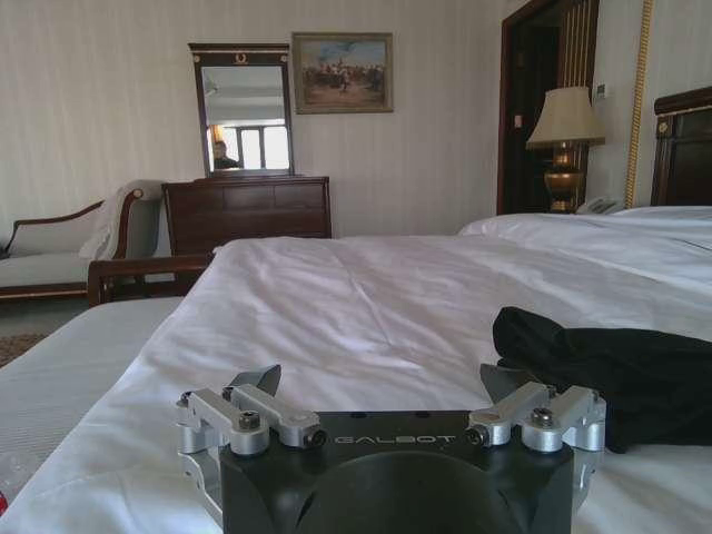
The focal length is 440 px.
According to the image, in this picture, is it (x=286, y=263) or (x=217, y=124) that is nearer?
(x=286, y=263)

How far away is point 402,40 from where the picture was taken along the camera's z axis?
358.2 centimetres

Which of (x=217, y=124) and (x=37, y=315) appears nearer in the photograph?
(x=37, y=315)

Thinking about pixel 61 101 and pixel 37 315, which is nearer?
pixel 37 315

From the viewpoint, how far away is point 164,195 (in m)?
3.050

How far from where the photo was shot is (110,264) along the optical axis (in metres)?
1.658

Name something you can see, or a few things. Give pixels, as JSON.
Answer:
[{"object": "T-shirt", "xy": [612, 373]}]

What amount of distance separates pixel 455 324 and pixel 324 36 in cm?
338.9

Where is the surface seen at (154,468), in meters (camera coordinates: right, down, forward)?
(-0.164, 0.158, 0.351)

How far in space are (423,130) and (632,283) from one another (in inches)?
121.24

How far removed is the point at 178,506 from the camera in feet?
1.002

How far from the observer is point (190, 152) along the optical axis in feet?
11.316

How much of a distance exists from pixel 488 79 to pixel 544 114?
1.369 meters

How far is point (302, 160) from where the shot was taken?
3616 mm

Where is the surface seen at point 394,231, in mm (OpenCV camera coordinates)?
(319, -359, 3865)

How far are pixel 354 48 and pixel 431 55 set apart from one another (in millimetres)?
653

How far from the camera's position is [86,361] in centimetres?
104.5

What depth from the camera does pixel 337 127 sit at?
3620mm
